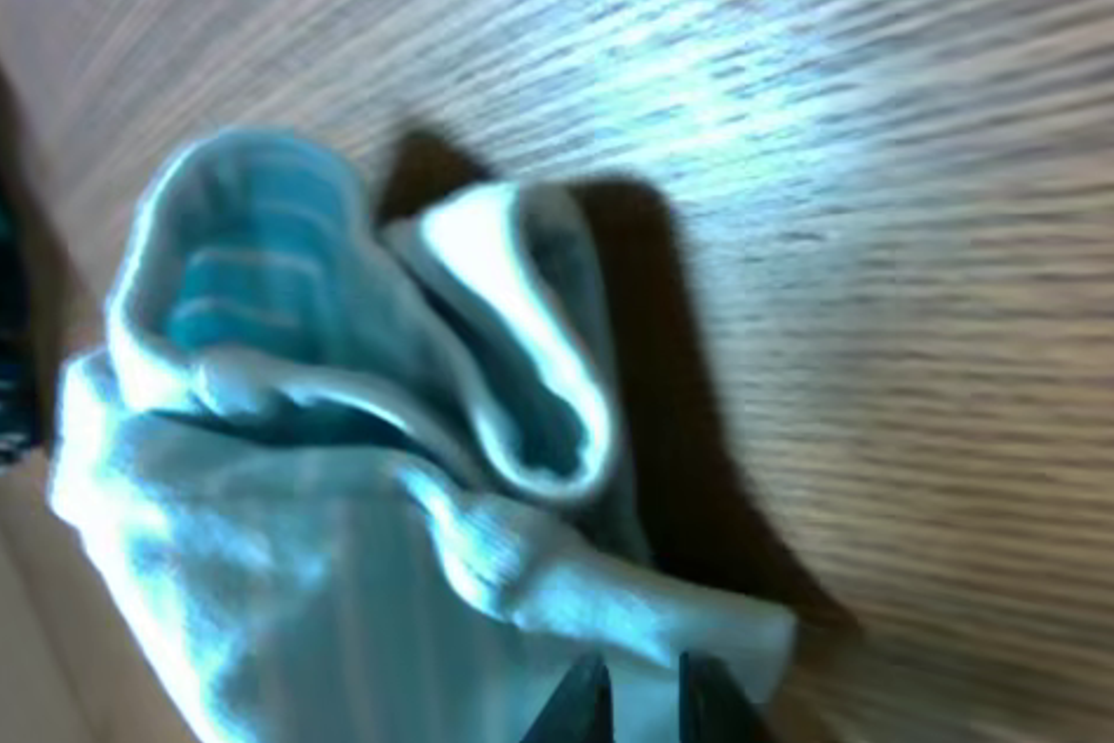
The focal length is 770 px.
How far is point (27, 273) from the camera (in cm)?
30.1
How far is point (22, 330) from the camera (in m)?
0.322
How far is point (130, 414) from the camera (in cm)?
10.1
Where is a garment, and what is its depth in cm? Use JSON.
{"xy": [344, 462], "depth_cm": 9.8}
